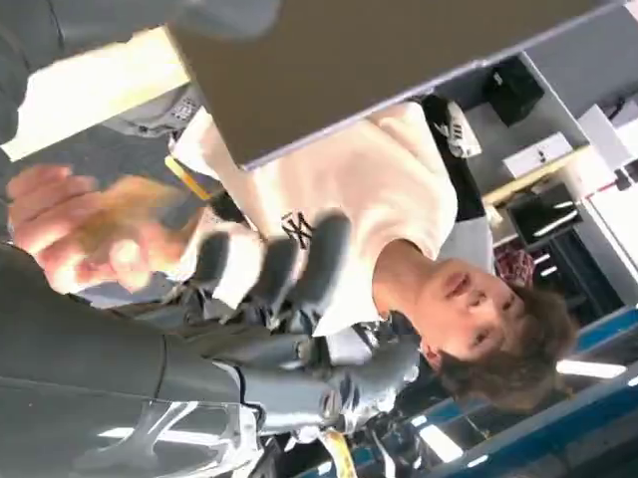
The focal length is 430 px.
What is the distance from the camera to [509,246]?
9.588 feet

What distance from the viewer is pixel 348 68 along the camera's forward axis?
0.23m

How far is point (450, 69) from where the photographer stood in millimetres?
217

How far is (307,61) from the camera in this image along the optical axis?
0.23 meters

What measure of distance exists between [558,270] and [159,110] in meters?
5.39

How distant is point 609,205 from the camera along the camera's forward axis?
4811 millimetres

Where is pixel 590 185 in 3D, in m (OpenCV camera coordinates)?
(1.607, -0.316, 2.605)

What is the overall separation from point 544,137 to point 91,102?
2682 mm

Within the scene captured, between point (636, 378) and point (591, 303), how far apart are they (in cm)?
193.0

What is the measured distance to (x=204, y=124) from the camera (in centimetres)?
74.8

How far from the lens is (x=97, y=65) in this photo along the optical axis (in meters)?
0.42

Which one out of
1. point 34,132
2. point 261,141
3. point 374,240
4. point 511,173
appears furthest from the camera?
point 511,173

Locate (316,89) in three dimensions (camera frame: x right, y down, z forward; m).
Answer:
(-0.001, -0.077, 0.222)

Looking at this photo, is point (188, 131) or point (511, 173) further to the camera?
point (511, 173)

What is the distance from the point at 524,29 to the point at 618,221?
5567 mm

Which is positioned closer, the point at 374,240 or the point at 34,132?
the point at 34,132

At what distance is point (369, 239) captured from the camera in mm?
705
